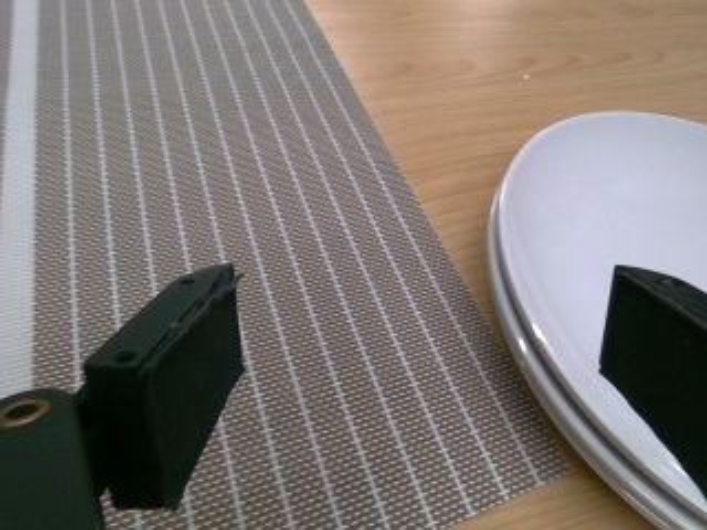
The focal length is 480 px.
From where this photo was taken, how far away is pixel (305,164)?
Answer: Approximately 8.8 in
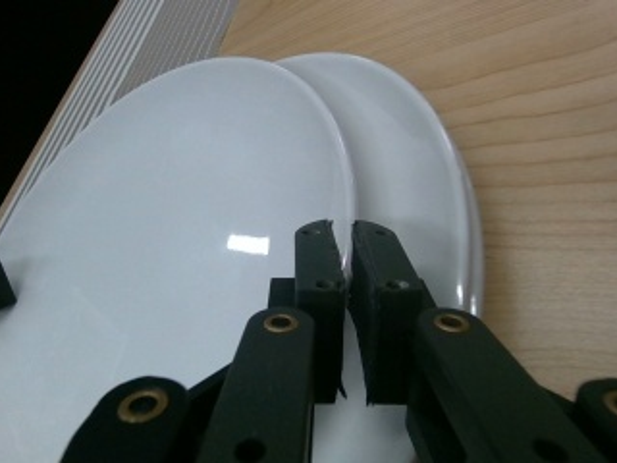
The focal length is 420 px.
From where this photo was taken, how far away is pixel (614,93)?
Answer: Approximately 4.5 in
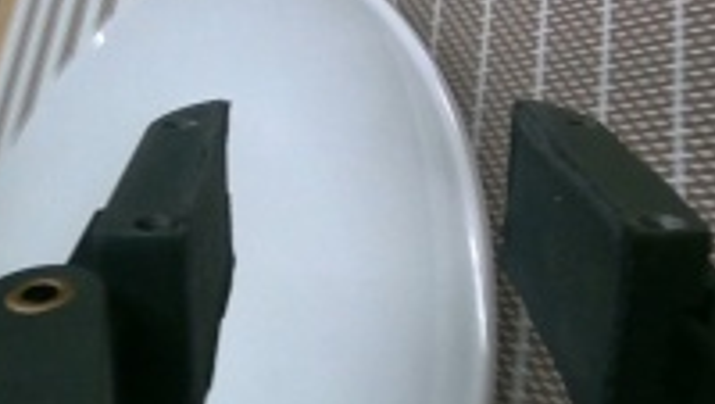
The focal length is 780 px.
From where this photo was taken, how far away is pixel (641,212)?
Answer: Approximately 3.0 in
